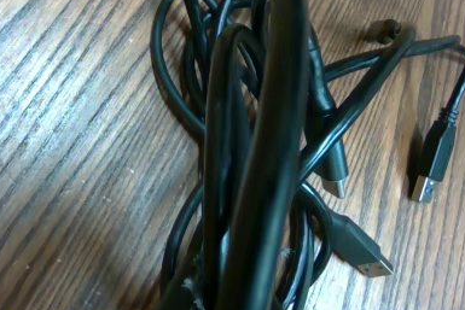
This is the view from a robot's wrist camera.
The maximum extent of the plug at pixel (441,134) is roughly 46 mm.
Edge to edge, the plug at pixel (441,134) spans 15 mm.
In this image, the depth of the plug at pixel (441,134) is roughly 198 mm.
